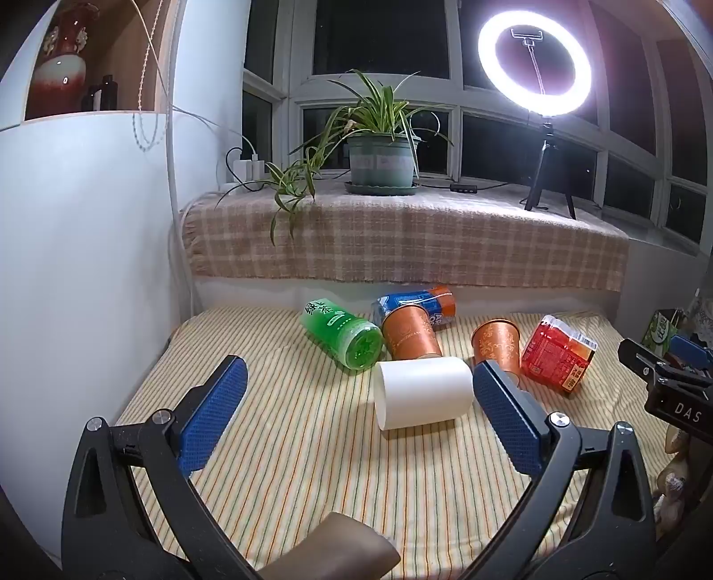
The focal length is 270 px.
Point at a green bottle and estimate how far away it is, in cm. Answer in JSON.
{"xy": [352, 341], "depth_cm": 33.2}
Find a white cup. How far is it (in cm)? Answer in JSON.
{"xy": [422, 391], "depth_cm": 24.4}
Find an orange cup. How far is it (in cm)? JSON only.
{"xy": [496, 339], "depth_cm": 31.8}
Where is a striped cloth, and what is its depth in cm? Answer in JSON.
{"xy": [303, 449], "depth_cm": 24.5}
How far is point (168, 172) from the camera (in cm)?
39.9
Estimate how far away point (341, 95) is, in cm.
95.5
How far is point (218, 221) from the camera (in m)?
0.44
